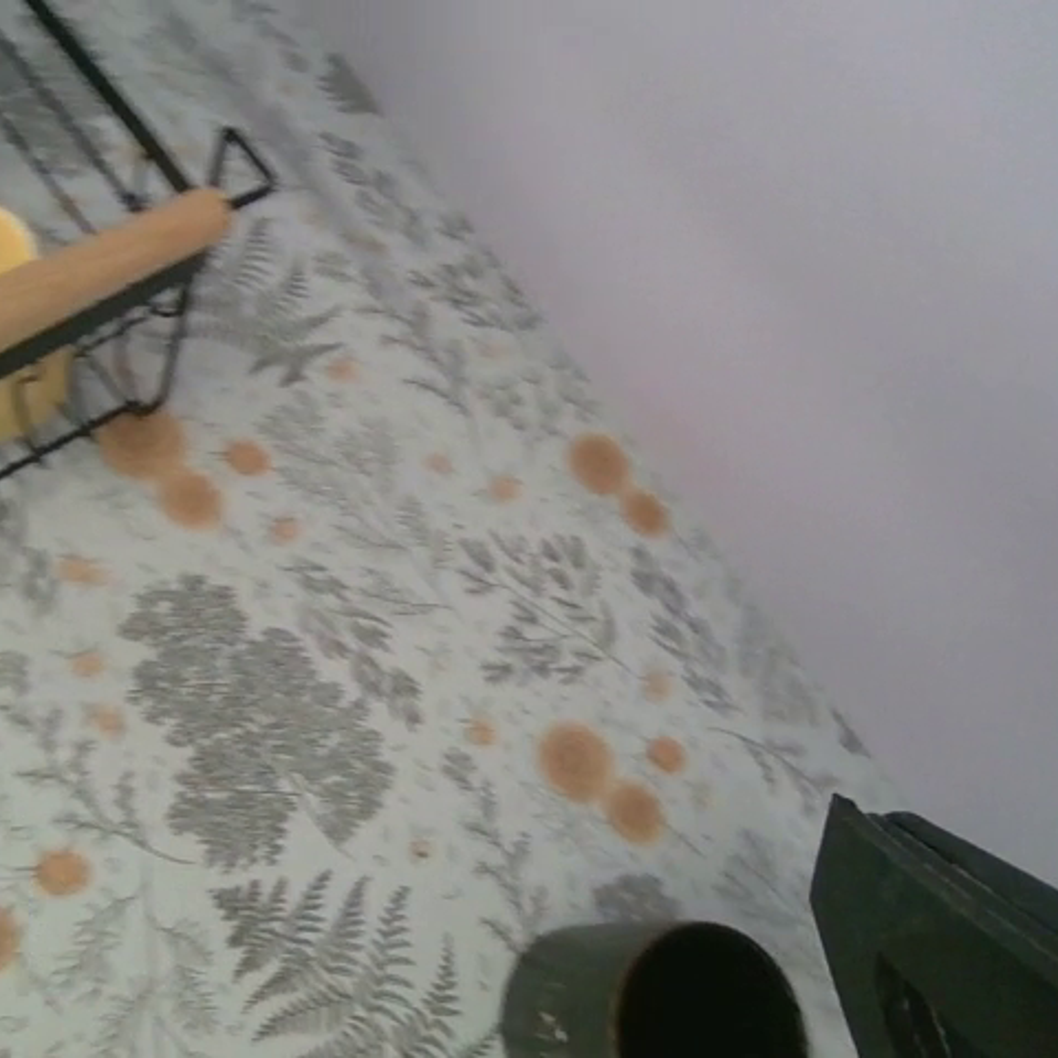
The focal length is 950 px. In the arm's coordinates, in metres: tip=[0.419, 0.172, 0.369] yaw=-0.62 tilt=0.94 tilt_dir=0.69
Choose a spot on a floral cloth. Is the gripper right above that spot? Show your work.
Floral cloth: pixel (349, 706)
Spot straight below the gripper: (155, 962)
Error right in the picture: about 0.080 m
Error up in the picture: about 0.119 m
Picture right, in the arm's axes = (cos(yaw), sin(yaw)) = (cos(-0.62), sin(-0.62)) = (0.814, -0.581)
Picture up, in the arm's axes = (-sin(yaw), cos(yaw)) = (0.581, 0.814)
Move = error right * picture right + error up * picture up = 0.080 * (0.814, -0.581) + 0.119 * (0.581, 0.814) = (0.134, 0.050) m
Goal = tip + move = (0.419, 0.172) + (0.134, 0.050) = (0.553, 0.222) m
Length of the move = sqrt(0.134^2 + 0.050^2) = 0.143 m
Lined up (within 0.02 m)? 0.143 >= 0.02, so no
